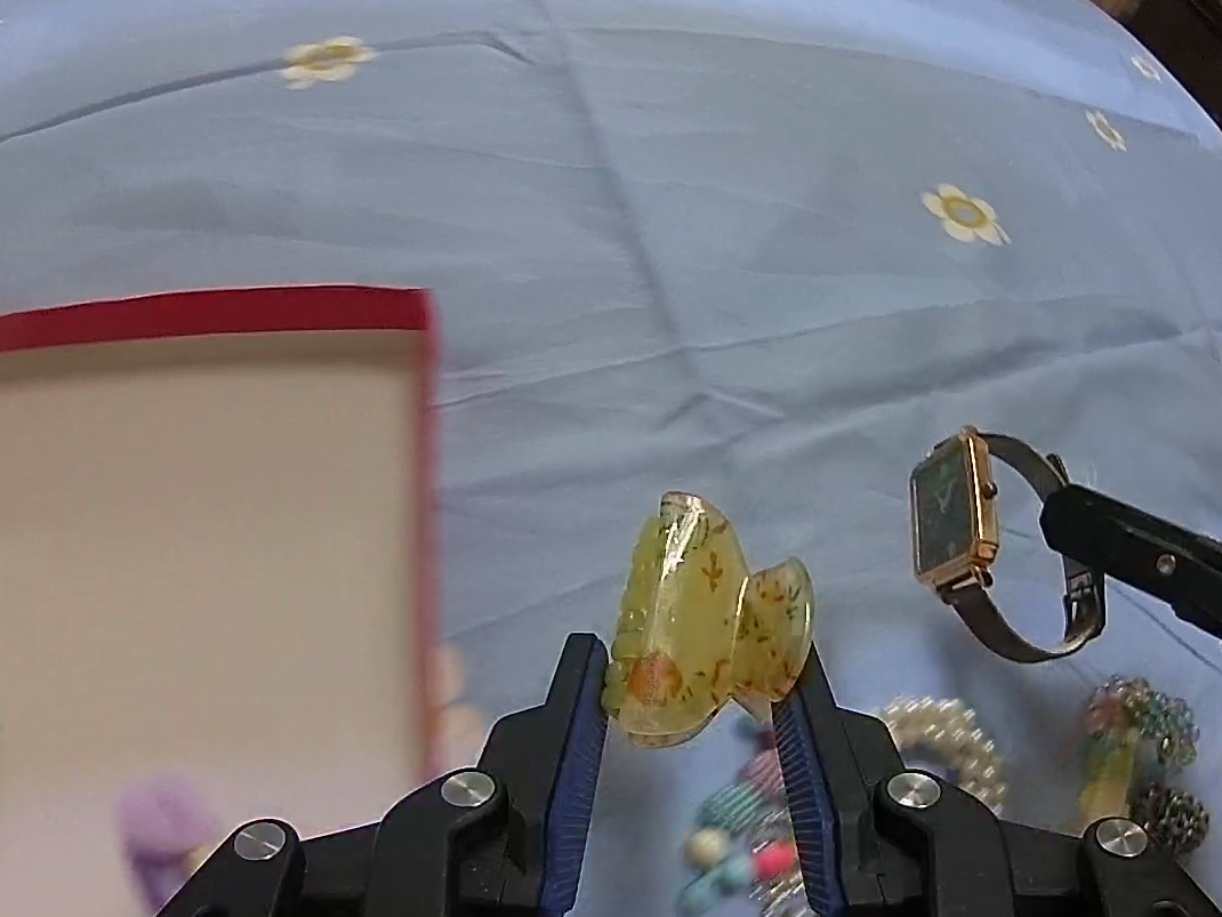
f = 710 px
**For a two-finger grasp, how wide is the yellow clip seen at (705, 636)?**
0.031 m

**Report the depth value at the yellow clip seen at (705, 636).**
0.110 m

